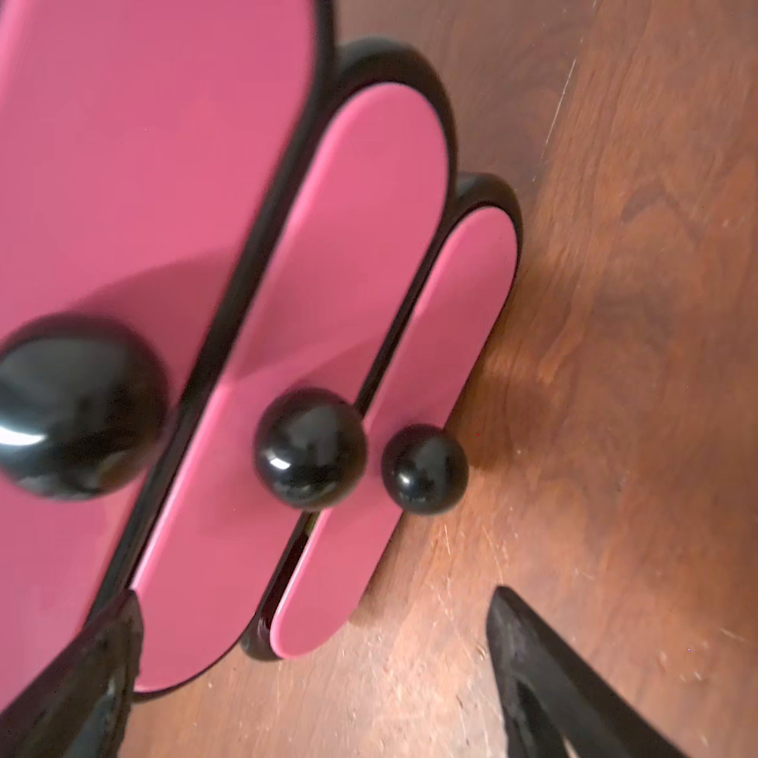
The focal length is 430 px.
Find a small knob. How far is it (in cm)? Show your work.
Position in the image: (424, 469)
Edge pixels: (383, 470), (468, 470)
Apparent span = 468 - 383 = 85 px
True span ≈ 2.9 cm
Distance from the camera = focal length × true span / apparent span = 430 × 2.9 / 85 = 14.7 cm
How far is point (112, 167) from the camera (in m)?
0.073
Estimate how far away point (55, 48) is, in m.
0.064
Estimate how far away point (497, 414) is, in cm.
17.0
